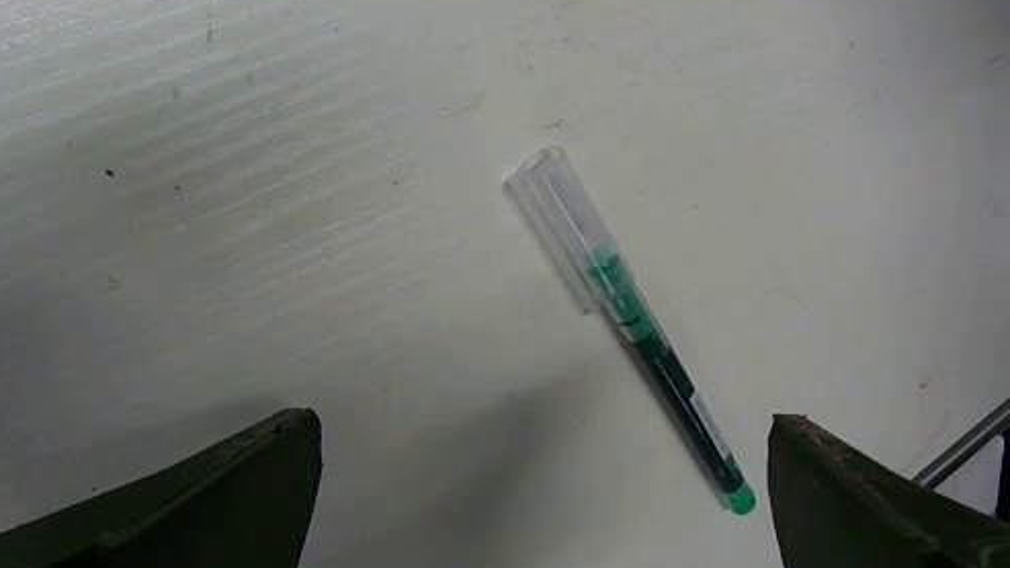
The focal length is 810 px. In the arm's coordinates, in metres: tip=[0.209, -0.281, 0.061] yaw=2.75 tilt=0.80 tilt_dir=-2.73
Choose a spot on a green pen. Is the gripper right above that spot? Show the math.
Green pen: at (646, 355)
Spot straight below the gripper: (425, 356)
Offset right in the image ≈ 0.061 m
Offset up in the image ≈ -0.011 m
Image right, in the arm's axes = (cos(yaw), sin(yaw)) = (cos(2.75), sin(2.75)) = (-0.924, 0.382)
Image up, in the arm's axes = (-sin(yaw), cos(yaw)) = (-0.382, -0.924)
Move = offset right · image right + offset up · image up = 0.061 · (-0.924, 0.382) + (-0.011) · (-0.382, -0.924) = (-0.052, 0.033) m
Target = tip + move = (0.209, -0.281) + (-0.052, 0.033) = (0.157, -0.248) m
Length of the move = √((-0.052)² + 0.033²) = 0.062 m
Lined up (within 0.02 m)? 0.062 ≥ 0.02, so no
